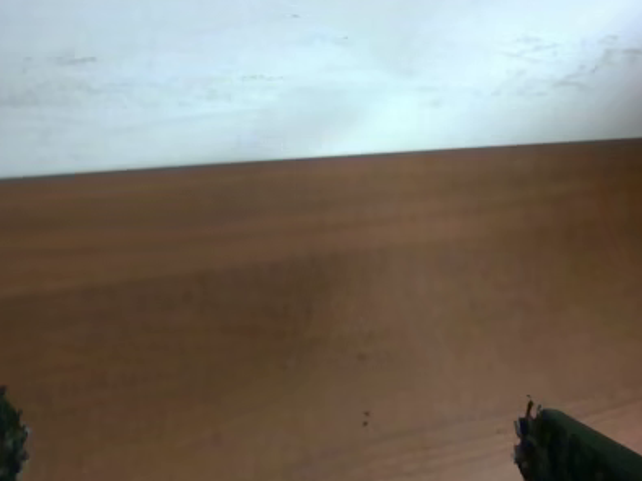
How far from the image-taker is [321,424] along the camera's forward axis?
1.814 ft

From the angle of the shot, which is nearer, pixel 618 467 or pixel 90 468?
pixel 618 467

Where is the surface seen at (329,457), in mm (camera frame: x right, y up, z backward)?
(8, -222, -538)

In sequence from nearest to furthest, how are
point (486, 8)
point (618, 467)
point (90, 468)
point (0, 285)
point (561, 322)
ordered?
point (618, 467) → point (90, 468) → point (0, 285) → point (486, 8) → point (561, 322)

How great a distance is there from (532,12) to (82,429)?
657 mm

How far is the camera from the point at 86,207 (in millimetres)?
603

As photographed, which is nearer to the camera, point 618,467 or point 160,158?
point 618,467

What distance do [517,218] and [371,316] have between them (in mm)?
303

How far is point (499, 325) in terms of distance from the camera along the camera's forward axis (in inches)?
27.01

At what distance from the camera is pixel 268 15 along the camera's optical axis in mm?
517

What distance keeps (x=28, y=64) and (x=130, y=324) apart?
274mm

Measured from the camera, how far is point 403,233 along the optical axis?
2.366 feet

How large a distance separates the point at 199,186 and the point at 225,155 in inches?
2.16

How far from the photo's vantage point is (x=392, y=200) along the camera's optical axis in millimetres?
746

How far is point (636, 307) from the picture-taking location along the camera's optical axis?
773 mm

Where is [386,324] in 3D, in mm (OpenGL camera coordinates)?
(77, -100, -639)

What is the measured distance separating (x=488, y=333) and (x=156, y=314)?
405 millimetres

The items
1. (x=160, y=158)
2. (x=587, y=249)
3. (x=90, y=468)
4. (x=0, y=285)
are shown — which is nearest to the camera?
(x=90, y=468)

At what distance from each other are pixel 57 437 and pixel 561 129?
2.746 ft

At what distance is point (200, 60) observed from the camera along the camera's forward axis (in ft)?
1.768

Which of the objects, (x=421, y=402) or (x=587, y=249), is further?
(x=587, y=249)

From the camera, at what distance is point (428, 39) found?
24.02 inches

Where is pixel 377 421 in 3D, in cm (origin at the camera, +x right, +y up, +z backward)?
(6.0, -19.6, -57.3)
